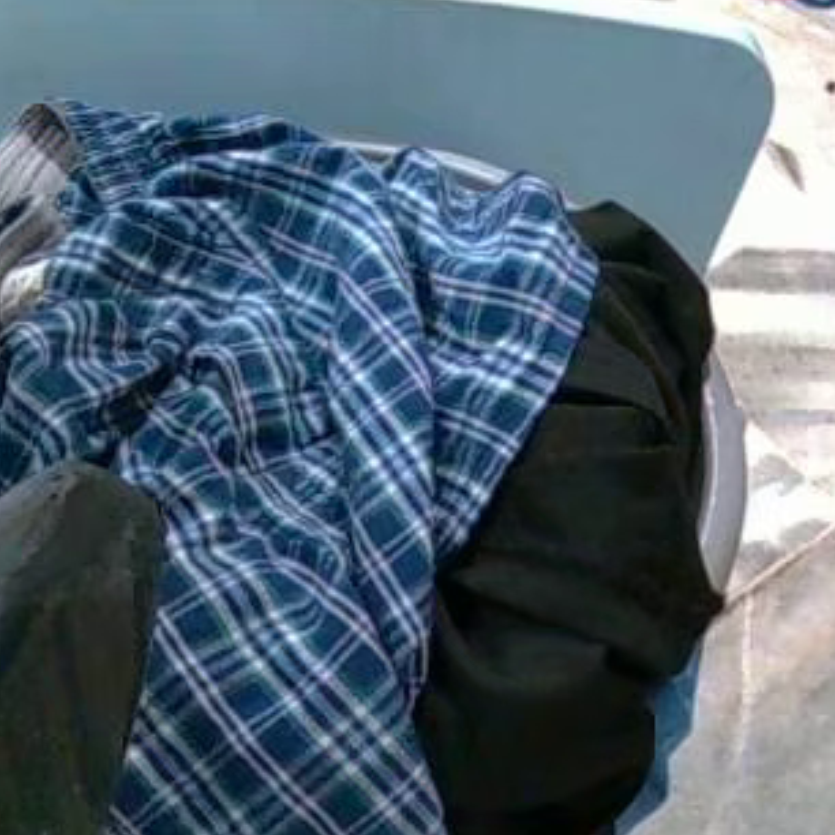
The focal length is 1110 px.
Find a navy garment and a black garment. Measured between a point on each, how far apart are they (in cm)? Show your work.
Navy garment: pixel (312, 345), depth ≈ 34.2 cm
Black garment: pixel (579, 598), depth ≈ 28.0 cm
Difference in the image plane ≈ 10.4 cm
Depth difference = 34.2 - 28.0 = 6.2 cm
Total distance = √(difference in the image plane² + depth difference²) = √(10.4² + 6.2²) = 12.1 cm
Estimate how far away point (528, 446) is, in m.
0.296
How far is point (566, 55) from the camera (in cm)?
47.1
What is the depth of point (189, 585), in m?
0.277
